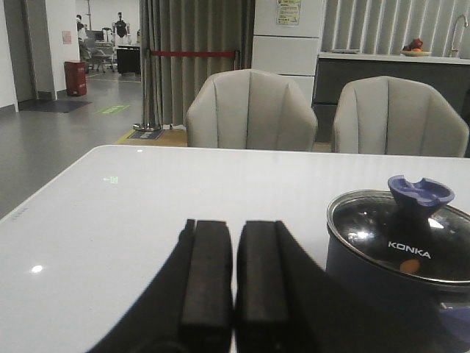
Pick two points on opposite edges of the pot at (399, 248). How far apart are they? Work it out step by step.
True size: about 13.6 cm
Opposite edges: (398, 176), (398, 318)
Size in pixels = 318 - 176 = 142 px
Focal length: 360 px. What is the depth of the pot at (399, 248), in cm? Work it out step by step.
Distance from the camera = focal length * true size / size in pixels = 360 * 13.6 / 142 = 34.5 cm
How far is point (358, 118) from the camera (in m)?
1.365
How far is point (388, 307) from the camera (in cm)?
32.4
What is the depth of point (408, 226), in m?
0.357
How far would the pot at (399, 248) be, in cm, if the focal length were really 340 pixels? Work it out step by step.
Distance from the camera = focal length * true size / size in pixels = 340 * 13.6 / 142 = 32.6 cm
